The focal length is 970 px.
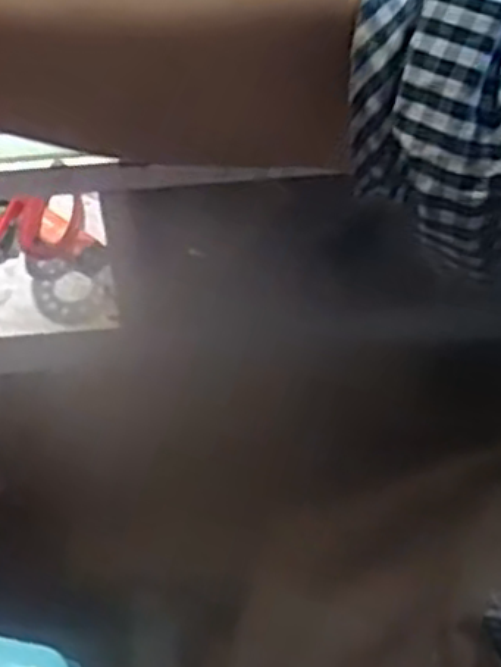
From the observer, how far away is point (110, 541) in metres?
1.18

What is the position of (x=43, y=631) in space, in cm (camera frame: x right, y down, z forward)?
(-22.9, 32.2, 109.1)

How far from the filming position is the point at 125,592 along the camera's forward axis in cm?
115.9

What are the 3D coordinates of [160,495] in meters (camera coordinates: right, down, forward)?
(-0.110, 0.193, 1.200)

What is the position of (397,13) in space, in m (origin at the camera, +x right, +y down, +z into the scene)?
(0.040, -0.087, 0.261)

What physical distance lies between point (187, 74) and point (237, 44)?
0.63 inches

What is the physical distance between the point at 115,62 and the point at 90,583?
0.98 metres

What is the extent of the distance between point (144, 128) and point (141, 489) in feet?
3.15

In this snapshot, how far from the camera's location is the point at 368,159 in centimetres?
28.6

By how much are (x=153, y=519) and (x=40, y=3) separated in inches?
39.75

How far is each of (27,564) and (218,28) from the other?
3.228ft

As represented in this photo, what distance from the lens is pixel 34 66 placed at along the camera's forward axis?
0.25 m

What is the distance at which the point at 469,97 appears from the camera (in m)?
0.24

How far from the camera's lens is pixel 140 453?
1.21 meters

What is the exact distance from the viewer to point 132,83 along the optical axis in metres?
0.26

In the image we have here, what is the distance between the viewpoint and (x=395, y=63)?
264 millimetres

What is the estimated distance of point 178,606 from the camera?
3.830 feet

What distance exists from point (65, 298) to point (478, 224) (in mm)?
421
